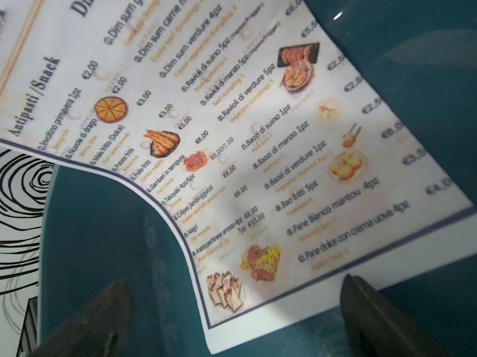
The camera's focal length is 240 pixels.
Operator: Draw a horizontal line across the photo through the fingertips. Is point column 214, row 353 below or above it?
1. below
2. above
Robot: 1
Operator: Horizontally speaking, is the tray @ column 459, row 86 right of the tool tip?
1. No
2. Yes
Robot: 2
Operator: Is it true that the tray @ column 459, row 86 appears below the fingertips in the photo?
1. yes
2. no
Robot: 2
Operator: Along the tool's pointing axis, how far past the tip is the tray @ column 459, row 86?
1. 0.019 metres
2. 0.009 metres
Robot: 1
